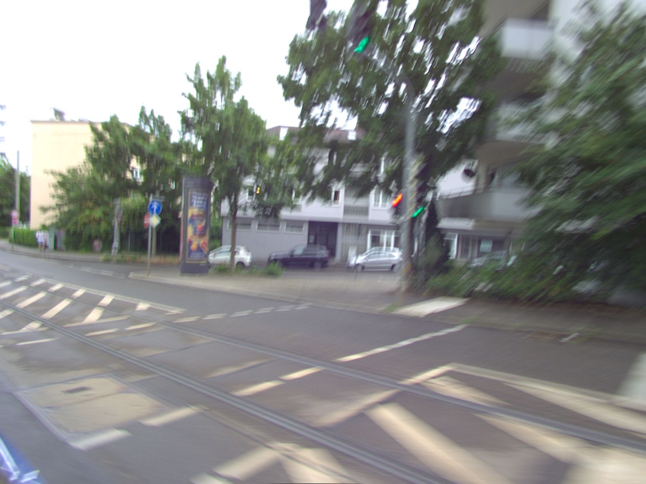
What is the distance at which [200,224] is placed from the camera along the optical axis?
20.0 meters

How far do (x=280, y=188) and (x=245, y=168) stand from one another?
2.45 meters

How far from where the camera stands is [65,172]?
40.8 m

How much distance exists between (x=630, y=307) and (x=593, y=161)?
383 centimetres

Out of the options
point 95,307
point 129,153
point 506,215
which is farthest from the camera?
point 129,153

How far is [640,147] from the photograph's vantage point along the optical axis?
8.32 m

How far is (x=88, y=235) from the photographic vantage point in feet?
108

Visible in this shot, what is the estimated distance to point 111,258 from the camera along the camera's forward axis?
96.4 feet

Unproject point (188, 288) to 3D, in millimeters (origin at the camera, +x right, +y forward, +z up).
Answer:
(-5179, 15465, -1745)

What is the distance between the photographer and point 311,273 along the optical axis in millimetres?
27258

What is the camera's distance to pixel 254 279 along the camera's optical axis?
20094 millimetres

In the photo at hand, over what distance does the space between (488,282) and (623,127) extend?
4.59 m

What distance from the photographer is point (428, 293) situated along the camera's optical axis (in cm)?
1416

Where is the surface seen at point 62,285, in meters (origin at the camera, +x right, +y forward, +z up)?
(-10.10, 15.48, -1.65)

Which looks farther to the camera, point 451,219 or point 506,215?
point 451,219

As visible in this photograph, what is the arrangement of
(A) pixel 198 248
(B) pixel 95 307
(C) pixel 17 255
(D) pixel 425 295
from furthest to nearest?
(C) pixel 17 255 → (A) pixel 198 248 → (D) pixel 425 295 → (B) pixel 95 307

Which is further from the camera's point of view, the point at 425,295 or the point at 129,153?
the point at 129,153

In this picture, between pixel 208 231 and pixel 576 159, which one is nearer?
pixel 576 159

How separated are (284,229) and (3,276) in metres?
19.8

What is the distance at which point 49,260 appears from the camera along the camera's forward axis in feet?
98.0

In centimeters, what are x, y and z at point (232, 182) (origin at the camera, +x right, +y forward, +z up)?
(-458, 2033, 291)

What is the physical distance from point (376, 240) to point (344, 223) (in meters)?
10.3

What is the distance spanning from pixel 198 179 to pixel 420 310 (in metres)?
13.7
